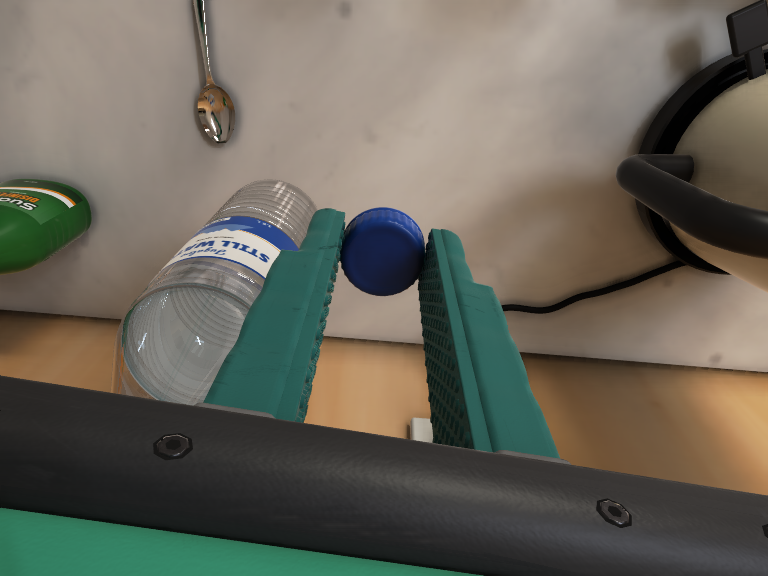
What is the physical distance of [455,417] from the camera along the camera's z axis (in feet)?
0.378

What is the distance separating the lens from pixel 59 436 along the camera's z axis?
0.068 m

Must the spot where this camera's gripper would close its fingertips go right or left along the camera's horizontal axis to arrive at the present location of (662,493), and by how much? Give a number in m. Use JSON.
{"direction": "right", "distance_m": 0.040}

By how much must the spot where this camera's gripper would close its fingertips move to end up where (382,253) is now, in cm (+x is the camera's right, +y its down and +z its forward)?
(0.0, 0.2, -1.0)

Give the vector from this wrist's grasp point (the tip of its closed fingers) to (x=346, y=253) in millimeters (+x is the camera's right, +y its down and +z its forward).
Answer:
(-13, 2, -11)

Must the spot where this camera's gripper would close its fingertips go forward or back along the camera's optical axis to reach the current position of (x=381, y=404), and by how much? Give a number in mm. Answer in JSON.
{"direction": "forward", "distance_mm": 243}

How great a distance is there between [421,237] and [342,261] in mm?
30

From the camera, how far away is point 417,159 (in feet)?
1.505

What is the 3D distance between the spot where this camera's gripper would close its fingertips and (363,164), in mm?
269

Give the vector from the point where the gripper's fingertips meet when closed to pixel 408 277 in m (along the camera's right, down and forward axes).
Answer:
(0.009, 0.011, -0.007)

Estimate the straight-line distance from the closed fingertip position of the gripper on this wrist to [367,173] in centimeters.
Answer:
27.0

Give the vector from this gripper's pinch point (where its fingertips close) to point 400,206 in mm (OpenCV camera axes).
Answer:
(15, -56, 269)

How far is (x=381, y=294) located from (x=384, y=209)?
0.031 metres

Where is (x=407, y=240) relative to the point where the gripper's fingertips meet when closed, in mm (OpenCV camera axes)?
(9, -2, -13)

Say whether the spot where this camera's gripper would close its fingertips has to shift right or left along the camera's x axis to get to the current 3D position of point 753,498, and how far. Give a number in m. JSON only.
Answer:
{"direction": "right", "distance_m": 0.055}

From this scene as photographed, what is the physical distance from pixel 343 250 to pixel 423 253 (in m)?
0.029

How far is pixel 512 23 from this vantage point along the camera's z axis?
16.28 inches

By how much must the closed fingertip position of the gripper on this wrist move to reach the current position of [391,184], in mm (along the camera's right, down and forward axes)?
(7, -73, 261)

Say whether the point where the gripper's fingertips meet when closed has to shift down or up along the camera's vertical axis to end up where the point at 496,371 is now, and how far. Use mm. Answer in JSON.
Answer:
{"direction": "down", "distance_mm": 33}

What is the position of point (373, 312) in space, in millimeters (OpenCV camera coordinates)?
(-10, 23, 522)
